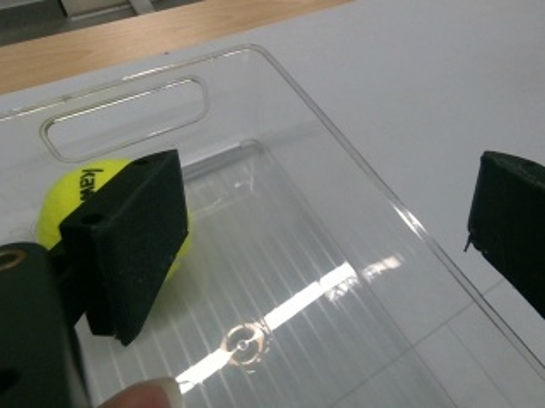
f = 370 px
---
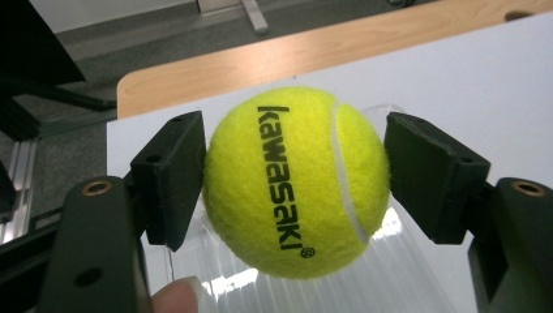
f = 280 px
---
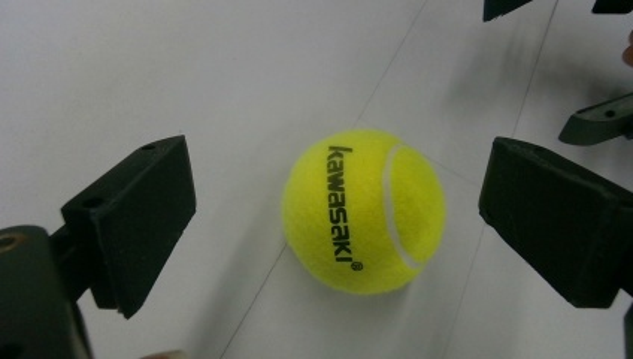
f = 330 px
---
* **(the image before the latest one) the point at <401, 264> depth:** 0.199m.
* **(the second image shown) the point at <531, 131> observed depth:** 0.262m.
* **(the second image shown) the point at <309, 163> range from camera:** 0.067m.
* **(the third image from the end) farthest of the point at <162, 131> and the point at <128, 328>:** The point at <162, 131>.
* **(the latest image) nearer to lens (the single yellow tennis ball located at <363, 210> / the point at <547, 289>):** The single yellow tennis ball located at <363, 210>.
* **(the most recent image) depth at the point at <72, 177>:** 0.151m.
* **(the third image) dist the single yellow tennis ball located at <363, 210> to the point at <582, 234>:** 0.056m.
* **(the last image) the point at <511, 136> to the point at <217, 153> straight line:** 0.184m.
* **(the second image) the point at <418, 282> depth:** 0.192m.
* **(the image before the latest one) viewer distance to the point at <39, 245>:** 0.062m.
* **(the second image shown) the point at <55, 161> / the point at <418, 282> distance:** 1.299m.
